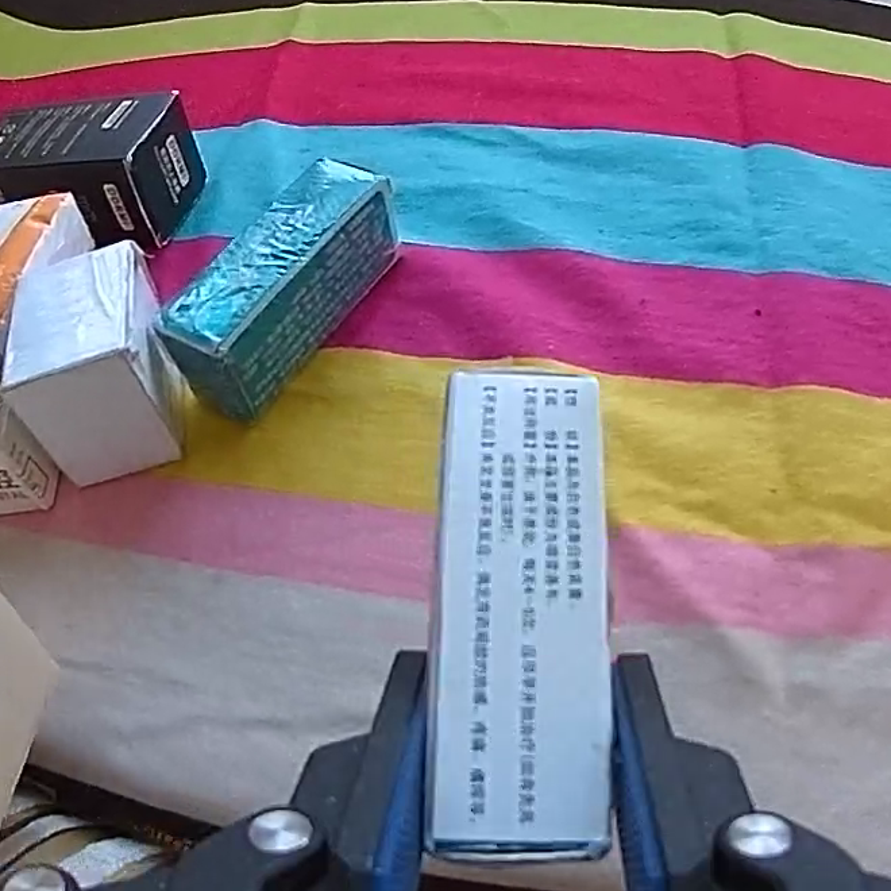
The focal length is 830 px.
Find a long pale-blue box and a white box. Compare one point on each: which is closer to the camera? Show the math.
Long pale-blue box: pixel (521, 605), depth ≈ 11.1 cm
White box: pixel (89, 382), depth ≈ 16.9 cm
Compare the depths: 11.1 < 16.9
Closer: long pale-blue box
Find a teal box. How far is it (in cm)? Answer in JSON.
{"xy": [285, 288], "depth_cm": 19.4}
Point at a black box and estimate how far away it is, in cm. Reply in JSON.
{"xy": [83, 166], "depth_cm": 22.0}
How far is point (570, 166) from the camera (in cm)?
26.0
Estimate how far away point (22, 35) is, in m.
0.345
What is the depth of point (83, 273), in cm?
18.0
